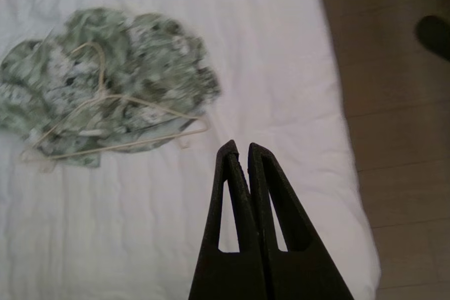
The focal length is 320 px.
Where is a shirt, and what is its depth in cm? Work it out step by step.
Pixel: (125, 70)
Opposite edges: (62, 31), (107, 150)
Size in pixels = sqrt((107 - 62)^2 + (150 - 31)^2) = 127 px
Actual size ≈ 25.9 cm
Depth = focal length * actual size / size in pixels = 320 * 25.9 / 127 = 65.3 cm
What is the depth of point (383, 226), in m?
1.110
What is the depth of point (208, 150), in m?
0.621
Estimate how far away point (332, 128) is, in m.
0.606
